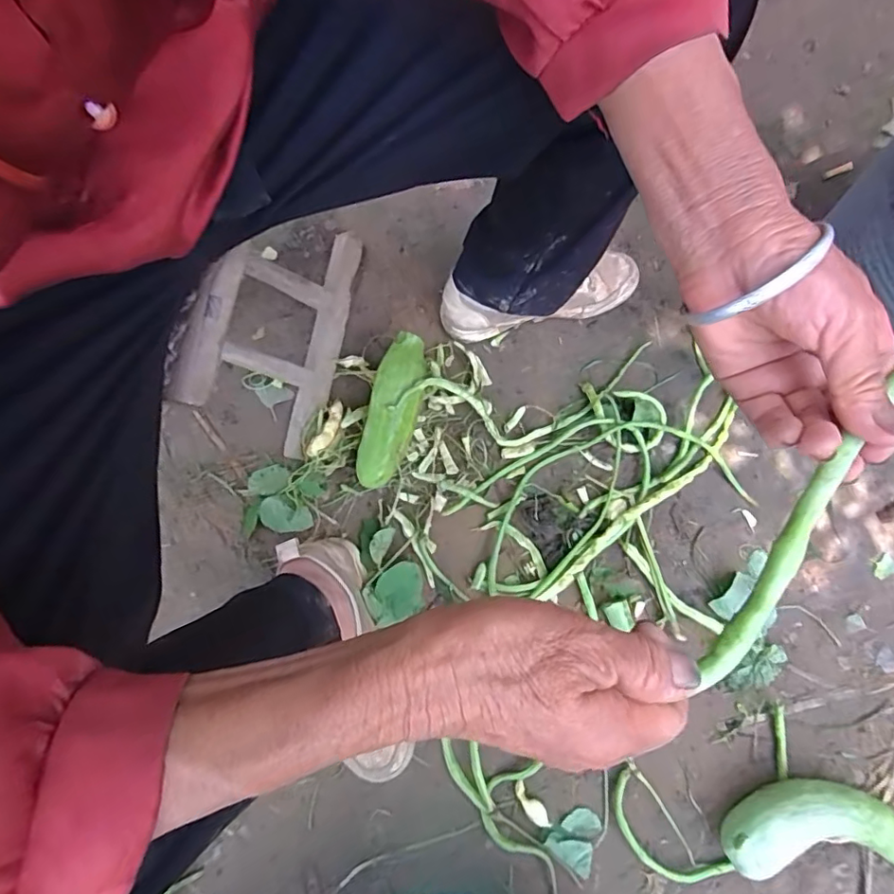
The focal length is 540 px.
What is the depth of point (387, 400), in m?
0.59
